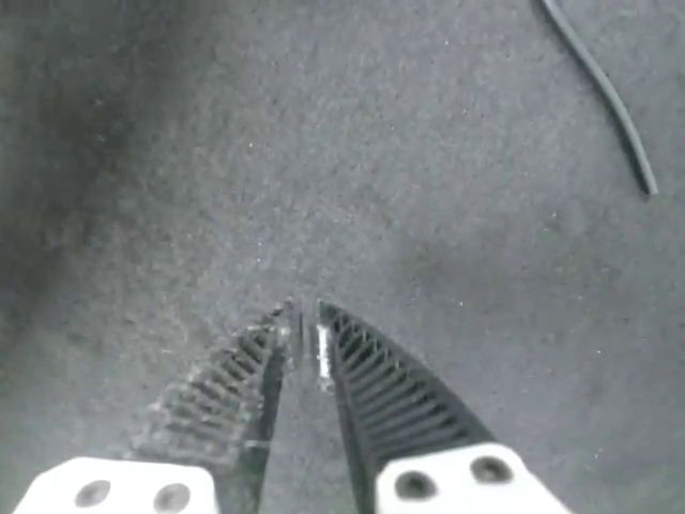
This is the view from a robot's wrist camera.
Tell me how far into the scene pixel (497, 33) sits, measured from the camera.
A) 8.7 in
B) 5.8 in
B
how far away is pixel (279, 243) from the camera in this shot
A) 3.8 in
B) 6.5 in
B
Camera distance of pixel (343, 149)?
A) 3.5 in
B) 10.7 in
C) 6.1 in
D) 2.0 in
C
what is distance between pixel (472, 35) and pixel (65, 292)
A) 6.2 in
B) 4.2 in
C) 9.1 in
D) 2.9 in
A
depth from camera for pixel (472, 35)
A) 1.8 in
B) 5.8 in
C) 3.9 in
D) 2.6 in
B
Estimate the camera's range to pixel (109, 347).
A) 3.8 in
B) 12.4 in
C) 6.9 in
C
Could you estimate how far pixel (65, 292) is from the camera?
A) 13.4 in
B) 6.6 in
B
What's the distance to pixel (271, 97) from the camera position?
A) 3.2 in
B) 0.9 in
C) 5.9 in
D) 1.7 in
C
